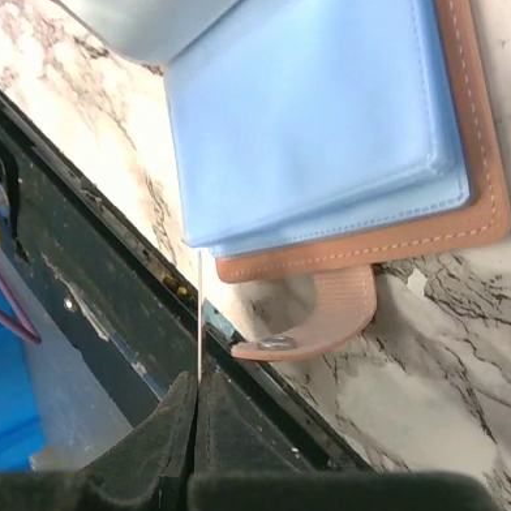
Prompt: Current distance from fingertips to the card holder @ (338, 261)?
Response: 52 mm

